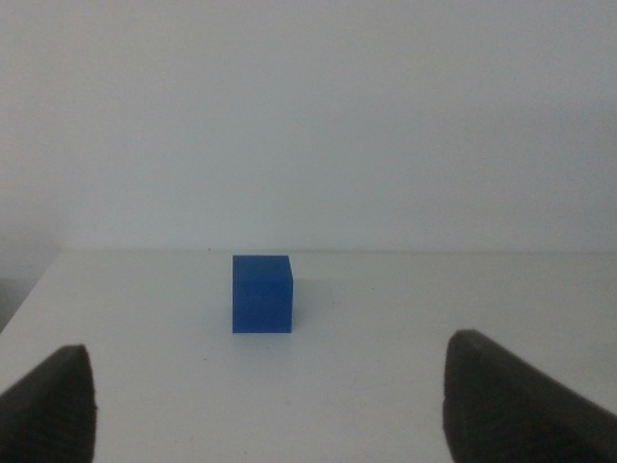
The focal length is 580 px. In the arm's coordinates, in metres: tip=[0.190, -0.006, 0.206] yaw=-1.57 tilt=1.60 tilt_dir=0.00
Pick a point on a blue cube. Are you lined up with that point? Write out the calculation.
Blue cube: pixel (262, 295)
Going straight down, the gripper lands: below the picture
Offset right in the picture ≈ 0.002 m
Offset up in the picture ≈ 0.330 m
Picture right, in the arm's axes = (cos(yaw), sin(yaw)) = (cos(-1.57), sin(-1.57)) = (0.001, -1.000)
Picture up, in the arm's axes = (-sin(yaw), cos(yaw)) = (1.000, 0.001)
Move = offset right × picture right + offset up × picture up = 0.002 × (0.001, -1.000) + 0.330 × (1.000, 0.001) = (0.330, -0.002) m
Target = tip + move = (0.190, -0.006) + (0.330, -0.002) = (0.520, -0.008) m
Length of the move = √(0.330² + (-0.002)²) = 0.330 m
Lined up (within 0.02 m)? 0.330 ≥ 0.02, so no
